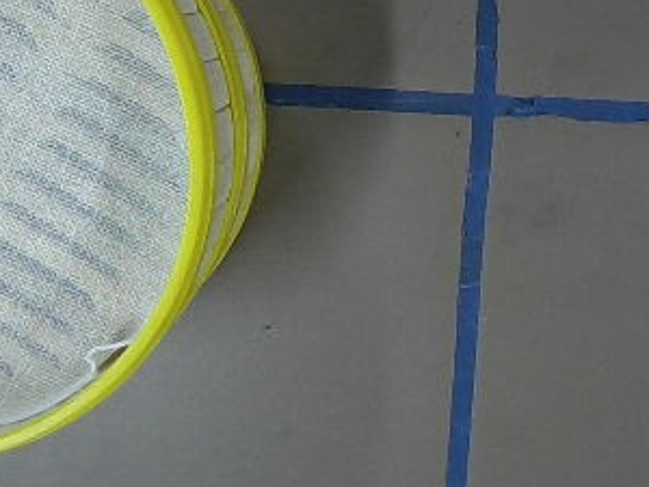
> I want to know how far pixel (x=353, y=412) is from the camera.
Approx. 48.4 centimetres.
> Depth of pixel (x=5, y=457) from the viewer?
Approx. 50.1 centimetres.
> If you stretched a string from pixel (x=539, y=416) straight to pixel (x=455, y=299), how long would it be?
Approx. 7.0 centimetres.
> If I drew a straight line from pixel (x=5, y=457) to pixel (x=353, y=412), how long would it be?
Approx. 16.7 centimetres.
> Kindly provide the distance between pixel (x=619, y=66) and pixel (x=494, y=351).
Approx. 14.5 centimetres.
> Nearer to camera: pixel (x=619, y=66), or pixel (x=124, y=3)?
Pixel (x=124, y=3).
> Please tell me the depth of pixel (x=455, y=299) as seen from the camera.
Approx. 46.9 centimetres.
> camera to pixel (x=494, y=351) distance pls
Approx. 47.3 centimetres.
